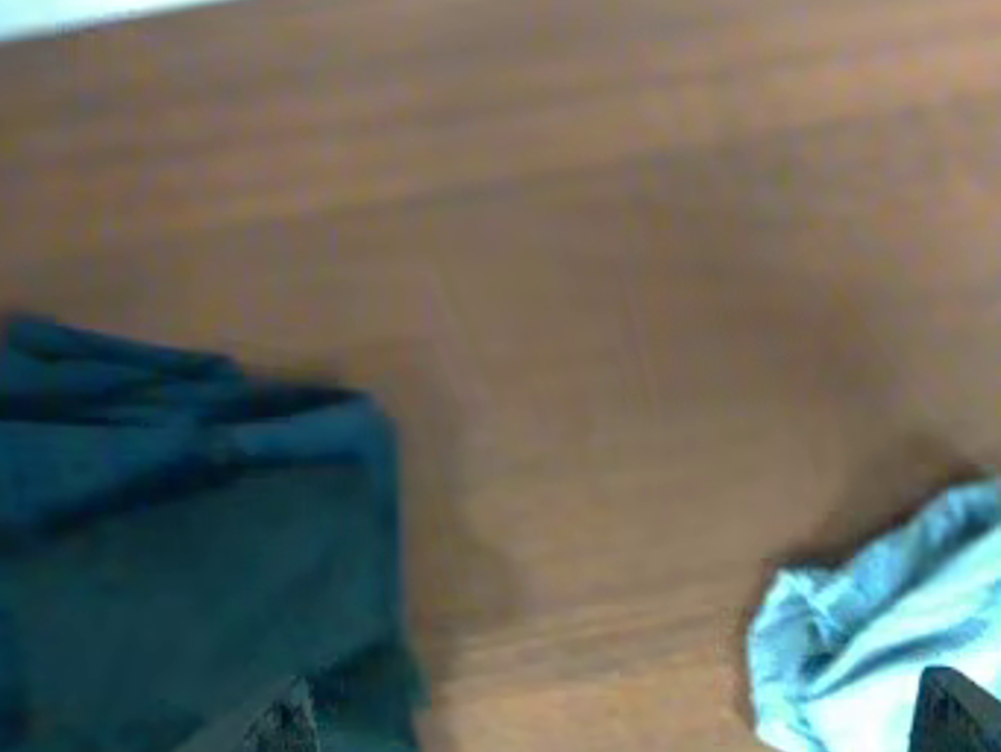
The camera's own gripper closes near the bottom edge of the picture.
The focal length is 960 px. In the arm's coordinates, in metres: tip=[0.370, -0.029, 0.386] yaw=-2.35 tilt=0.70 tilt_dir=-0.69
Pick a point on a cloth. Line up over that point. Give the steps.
Cloth: at (133, 541)
Spot straight below the gripper: (671, 637)
Offset right in the picture ~ -0.245 m
Offset up in the picture ~ 0.039 m
Picture right, in the arm's axes = (cos(yaw), sin(yaw)) = (cos(-2.35), sin(-2.35)) = (-0.703, -0.711)
Picture up, in the arm's axes = (-sin(yaw), cos(yaw)) = (0.711, -0.703)
Move = offset right * picture right + offset up * picture up = -0.245 * (-0.703, -0.711) + 0.039 * (0.711, -0.703) = (0.200, 0.147) m
Goal = tip + move = (0.370, -0.029) + (0.200, 0.147) = (0.570, 0.118) m
Length of the move = sqrt(0.200**2 + 0.147**2) = 0.248 m
Lined up before moving (within 0.02 m)? 0.248 >= 0.02, so no
